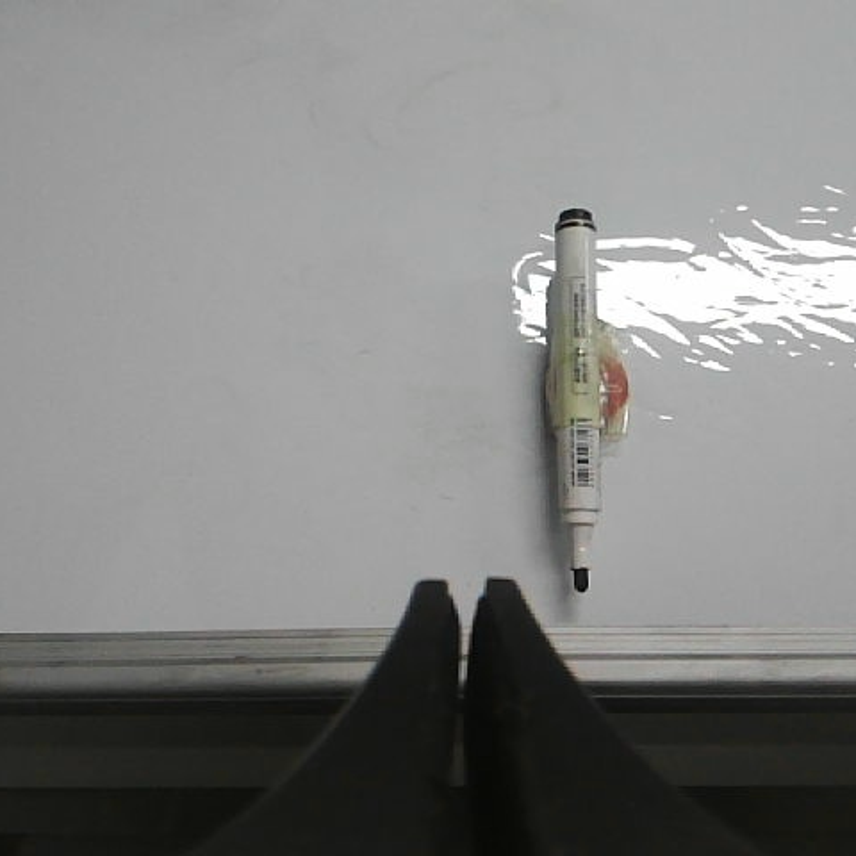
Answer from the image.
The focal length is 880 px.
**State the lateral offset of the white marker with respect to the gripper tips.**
Right: 1.6in.

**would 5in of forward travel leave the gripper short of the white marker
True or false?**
True.

